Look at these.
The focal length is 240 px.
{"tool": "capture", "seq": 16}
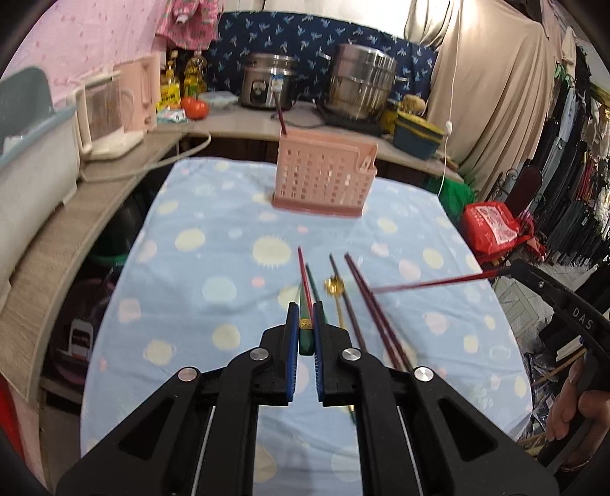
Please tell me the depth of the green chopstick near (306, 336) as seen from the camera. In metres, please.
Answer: 0.107 meters
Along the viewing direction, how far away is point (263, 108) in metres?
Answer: 0.864 meters
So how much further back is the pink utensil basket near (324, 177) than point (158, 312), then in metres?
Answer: 0.152 meters
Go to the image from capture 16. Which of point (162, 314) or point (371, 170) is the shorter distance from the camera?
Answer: point (162, 314)
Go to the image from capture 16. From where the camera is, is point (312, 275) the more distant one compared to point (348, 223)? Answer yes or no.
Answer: no
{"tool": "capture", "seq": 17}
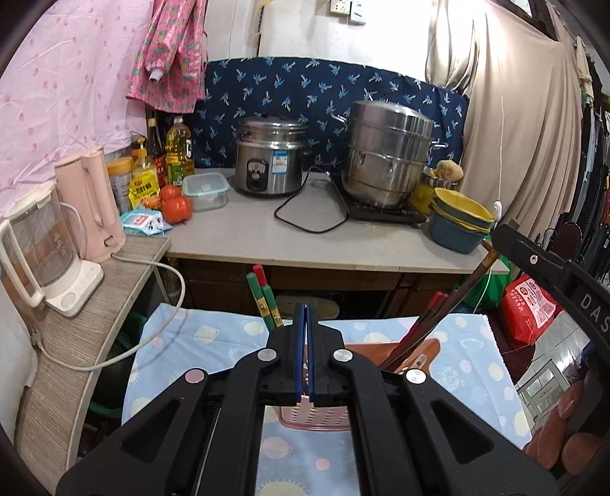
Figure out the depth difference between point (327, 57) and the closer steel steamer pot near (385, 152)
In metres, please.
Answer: 0.191 meters
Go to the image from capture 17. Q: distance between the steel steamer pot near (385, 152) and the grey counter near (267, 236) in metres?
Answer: 0.409 meters
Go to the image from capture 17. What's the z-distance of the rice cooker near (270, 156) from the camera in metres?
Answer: 0.682 meters
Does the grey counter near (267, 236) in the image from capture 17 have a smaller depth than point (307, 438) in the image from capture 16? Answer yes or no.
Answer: no
